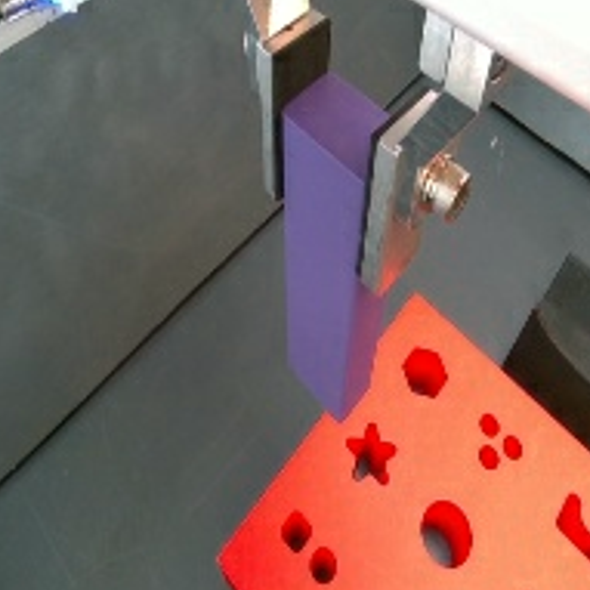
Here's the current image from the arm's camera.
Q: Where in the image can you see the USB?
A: Not found.
Q: Find the purple bar and give the pixel.
A: [325, 261]
Q: What is the depth value of the surface at [356, 359], in m?
A: 0.182 m.
